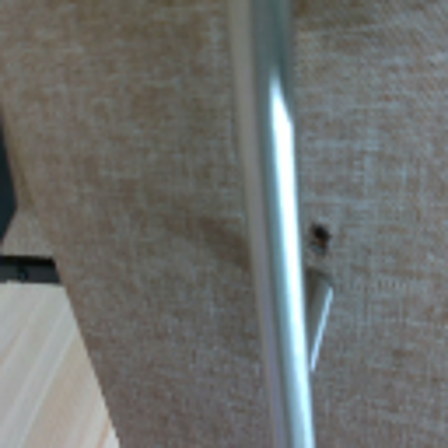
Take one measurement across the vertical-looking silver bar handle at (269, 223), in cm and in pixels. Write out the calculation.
Physical span ≈ 1.0 cm
Edge pixels: (249, 225), (298, 222)
Apparent span = √((298 - 249)² + (225 - 222)²) = 49 px
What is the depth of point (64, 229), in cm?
16.8
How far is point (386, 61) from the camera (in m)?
0.100
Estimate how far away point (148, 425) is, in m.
0.205
